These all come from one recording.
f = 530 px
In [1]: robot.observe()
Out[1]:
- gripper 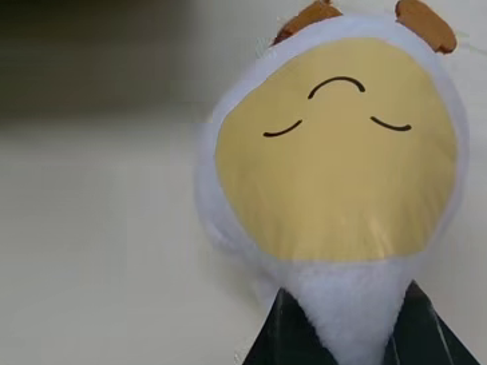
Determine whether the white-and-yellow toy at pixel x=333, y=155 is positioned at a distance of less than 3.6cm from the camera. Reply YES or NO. NO
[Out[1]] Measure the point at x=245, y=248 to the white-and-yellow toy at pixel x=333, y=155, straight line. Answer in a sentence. The straight-line distance between the point at x=245, y=248 and the white-and-yellow toy at pixel x=333, y=155 is 2.2cm.
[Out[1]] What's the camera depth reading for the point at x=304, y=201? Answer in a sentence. The depth at the point at x=304, y=201 is 8.1cm.
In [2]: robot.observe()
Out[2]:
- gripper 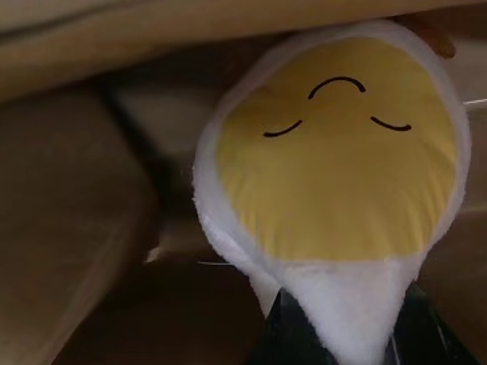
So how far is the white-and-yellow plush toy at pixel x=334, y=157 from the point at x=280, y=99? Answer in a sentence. The white-and-yellow plush toy at pixel x=334, y=157 and the point at x=280, y=99 are 1.8cm apart.
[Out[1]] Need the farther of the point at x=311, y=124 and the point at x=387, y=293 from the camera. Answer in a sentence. Comparing the point at x=387, y=293 and the point at x=311, y=124, the more distant object is the point at x=311, y=124.
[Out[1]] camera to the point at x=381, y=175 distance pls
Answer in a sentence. Measured from the camera, the point at x=381, y=175 is 8.2cm away.
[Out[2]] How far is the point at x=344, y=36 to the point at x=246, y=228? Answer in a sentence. The distance separating the point at x=344, y=36 and the point at x=246, y=228 is roughly 4.3cm.
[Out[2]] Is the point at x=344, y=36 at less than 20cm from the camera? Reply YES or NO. YES
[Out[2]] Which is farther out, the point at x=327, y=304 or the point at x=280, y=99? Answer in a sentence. Given the point at x=327, y=304 and the point at x=280, y=99, the farther one from the lens is the point at x=280, y=99.
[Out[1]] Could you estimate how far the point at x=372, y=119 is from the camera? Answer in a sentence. The camera is separated from the point at x=372, y=119 by 9.1cm.
